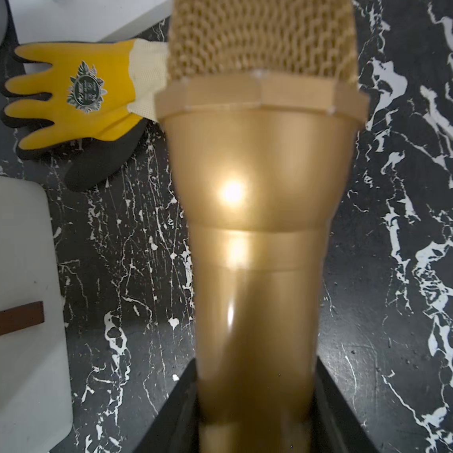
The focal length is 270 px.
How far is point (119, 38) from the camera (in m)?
0.281
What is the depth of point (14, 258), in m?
0.250
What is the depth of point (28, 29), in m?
0.298
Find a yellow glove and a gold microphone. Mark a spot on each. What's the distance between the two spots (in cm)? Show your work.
Yellow glove: at (102, 82), depth ~ 26.2 cm
Gold microphone: at (263, 105), depth ~ 5.1 cm
Offset across the image ~ 18.5 cm
Depth offset = 26.2 - 5.1 = 21.1 cm
Straight-line distance = sqrt(offset across the image**2 + depth offset**2) = sqrt(18.5**2 + 21.1**2) = 28.1 cm
